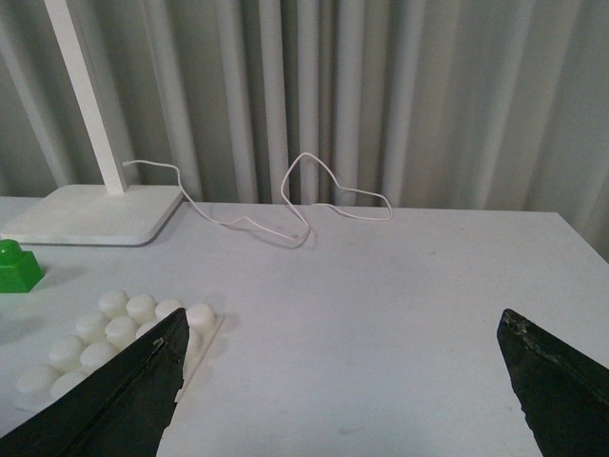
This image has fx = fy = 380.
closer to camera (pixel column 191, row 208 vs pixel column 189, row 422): pixel column 189, row 422
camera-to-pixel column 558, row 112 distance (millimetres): 570
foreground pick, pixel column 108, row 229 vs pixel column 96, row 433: pixel column 96, row 433
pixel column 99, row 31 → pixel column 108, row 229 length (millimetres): 283
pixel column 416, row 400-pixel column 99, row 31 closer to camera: pixel column 416, row 400
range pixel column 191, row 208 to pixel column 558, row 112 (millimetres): 579
